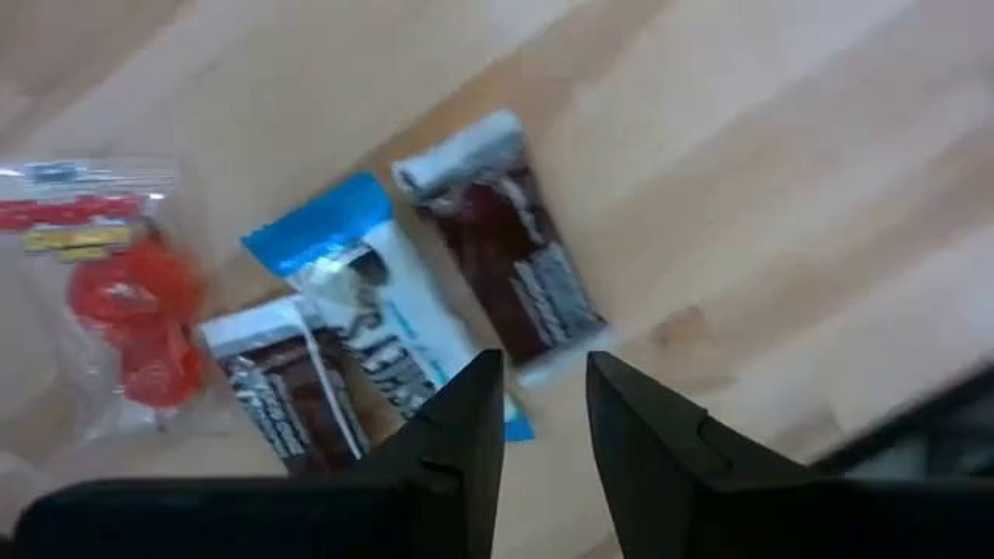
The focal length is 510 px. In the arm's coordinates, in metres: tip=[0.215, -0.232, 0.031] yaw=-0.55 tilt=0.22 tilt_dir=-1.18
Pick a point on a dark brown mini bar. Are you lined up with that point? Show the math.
Dark brown mini bar: pixel (513, 266)
Spot straight below the gripper: (519, 306)
Gap right in the image ≈ -0.001 m
Gap up in the image ≈ 0.011 m
Image right, in the arm's axes = (cos(yaw), sin(yaw)) = (cos(-0.55), sin(-0.55)) = (0.853, -0.523)
Image up, in the arm's axes = (-sin(yaw), cos(yaw)) = (0.523, 0.853)
Move = gap right × image right + gap up × image up = -0.001 × (0.853, -0.523) + 0.011 × (0.523, 0.853) = (0.005, 0.010) m
Goal = tip + move = (0.215, -0.232) + (0.005, 0.010) = (0.220, -0.222) m
Length of the move = √(0.005² + 0.010²) = 0.011 m
Lined up (within 0.02 m)? 0.011 < 0.02, so yes
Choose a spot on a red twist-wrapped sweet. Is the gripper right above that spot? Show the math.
Red twist-wrapped sweet: pixel (134, 303)
Spot straight below the gripper: (519, 306)
Gap right in the image ≈ -0.095 m
Gap up in the image ≈ 0.008 m
Image right, in the arm's axes = (cos(yaw), sin(yaw)) = (cos(-0.55), sin(-0.55)) = (0.853, -0.523)
Image up, in the arm's axes = (-sin(yaw), cos(yaw)) = (0.523, 0.853)
Move = gap right × image right + gap up × image up = -0.095 × (0.853, -0.523) + 0.008 × (0.523, 0.853) = (-0.077, 0.057) m
Goal = tip + move = (0.215, -0.232) + (-0.077, 0.057) = (0.138, -0.175) m
Length of the move = √((-0.077)² + 0.057²) = 0.096 m
Lined up (within 0.02 m)? 0.096 ≥ 0.02, so no
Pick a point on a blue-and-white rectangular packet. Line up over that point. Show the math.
Blue-and-white rectangular packet: pixel (365, 303)
Spot straight below the gripper: (519, 306)
Gap right in the image ≈ -0.039 m
Gap up in the image ≈ 0.006 m
Image right, in the arm's axes = (cos(yaw), sin(yaw)) = (cos(-0.55), sin(-0.55)) = (0.853, -0.523)
Image up, in the arm's axes = (-sin(yaw), cos(yaw)) = (0.523, 0.853)
Move = gap right × image right + gap up × image up = -0.039 × (0.853, -0.523) + 0.006 × (0.523, 0.853) = (-0.030, 0.026) m
Goal = tip + move = (0.215, -0.232) + (-0.030, 0.026) = (0.185, -0.206) m
Length of the move = √((-0.030)² + 0.026²) = 0.040 m
Lined up before the move (within 0.02 m)? 0.040 ≥ 0.02, so no
